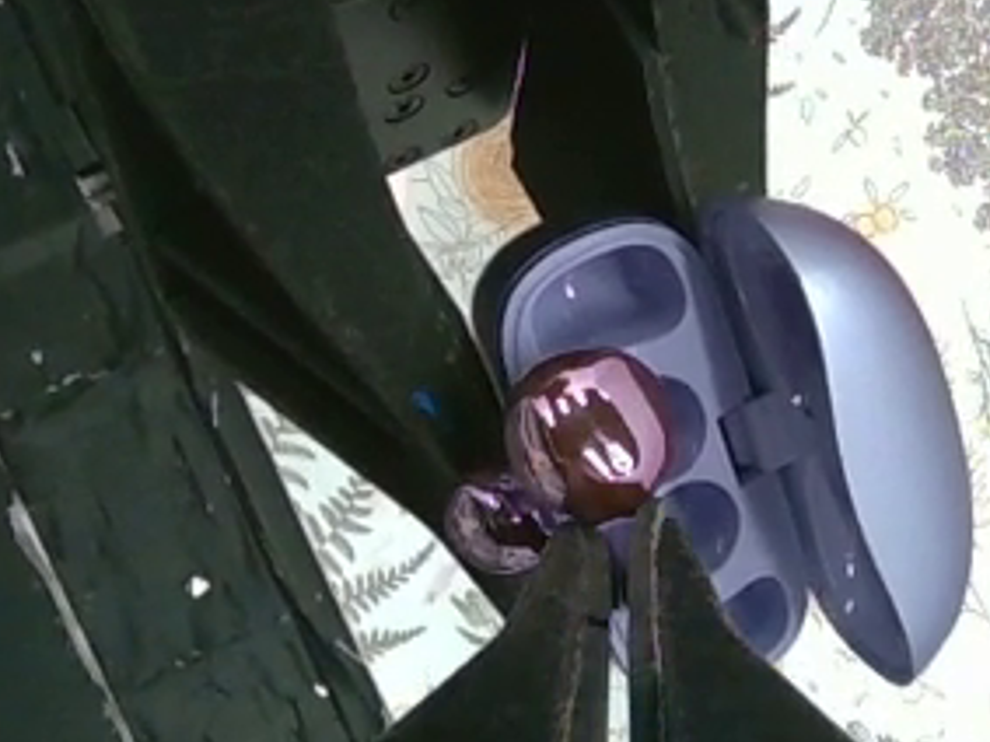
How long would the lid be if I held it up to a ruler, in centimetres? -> It's about 5.9 cm long.
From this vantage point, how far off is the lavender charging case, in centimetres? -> It's 15.7 cm away.
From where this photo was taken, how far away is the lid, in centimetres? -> Around 14.7 cm.
